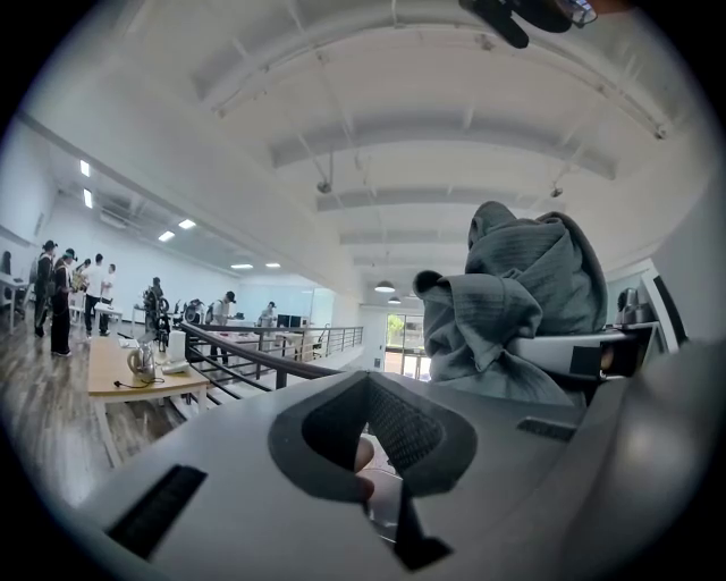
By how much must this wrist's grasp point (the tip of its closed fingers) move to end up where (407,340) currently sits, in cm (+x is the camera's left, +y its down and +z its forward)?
(-159.6, 191.2, 607.3)

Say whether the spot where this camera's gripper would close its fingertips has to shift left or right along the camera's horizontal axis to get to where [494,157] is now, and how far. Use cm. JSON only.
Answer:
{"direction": "right", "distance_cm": 196.2}

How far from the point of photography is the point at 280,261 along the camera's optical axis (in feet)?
9.240

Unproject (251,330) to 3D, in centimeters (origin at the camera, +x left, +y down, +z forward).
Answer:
(166.1, 61.5, 219.8)

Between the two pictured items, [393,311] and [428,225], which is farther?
[393,311]

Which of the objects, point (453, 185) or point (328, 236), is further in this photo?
point (328, 236)

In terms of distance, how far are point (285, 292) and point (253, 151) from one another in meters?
4.114

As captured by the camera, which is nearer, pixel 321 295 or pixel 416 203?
pixel 416 203

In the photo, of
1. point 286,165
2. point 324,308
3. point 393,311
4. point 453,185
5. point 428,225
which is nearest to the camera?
point 286,165

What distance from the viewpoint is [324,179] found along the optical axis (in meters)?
1.892

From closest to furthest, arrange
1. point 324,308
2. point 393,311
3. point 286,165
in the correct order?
point 286,165, point 324,308, point 393,311

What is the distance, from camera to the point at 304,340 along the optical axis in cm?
385.3

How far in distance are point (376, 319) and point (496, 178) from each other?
5566 mm

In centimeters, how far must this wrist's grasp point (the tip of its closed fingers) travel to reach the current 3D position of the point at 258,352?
120.8

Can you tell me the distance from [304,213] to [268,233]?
109.7 centimetres

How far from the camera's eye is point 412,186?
9.521 feet

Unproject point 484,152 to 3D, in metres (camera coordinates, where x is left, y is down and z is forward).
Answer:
(-1.781, -2.030, 1.829)

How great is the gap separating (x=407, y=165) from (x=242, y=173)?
246.8 cm

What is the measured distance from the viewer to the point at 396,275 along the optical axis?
6.249 meters

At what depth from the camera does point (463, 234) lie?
13.508 feet

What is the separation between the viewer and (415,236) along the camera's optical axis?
437.9cm

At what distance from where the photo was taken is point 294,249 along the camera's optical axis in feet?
9.935

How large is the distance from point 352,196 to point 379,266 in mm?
2779

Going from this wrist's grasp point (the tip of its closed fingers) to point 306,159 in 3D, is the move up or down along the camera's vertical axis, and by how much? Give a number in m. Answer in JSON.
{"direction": "up", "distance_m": 1.898}

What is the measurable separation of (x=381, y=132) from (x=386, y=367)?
679.4 centimetres

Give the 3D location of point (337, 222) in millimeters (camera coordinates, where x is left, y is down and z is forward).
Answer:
(702, -1677, 4167)

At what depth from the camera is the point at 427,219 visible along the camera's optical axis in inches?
148.30
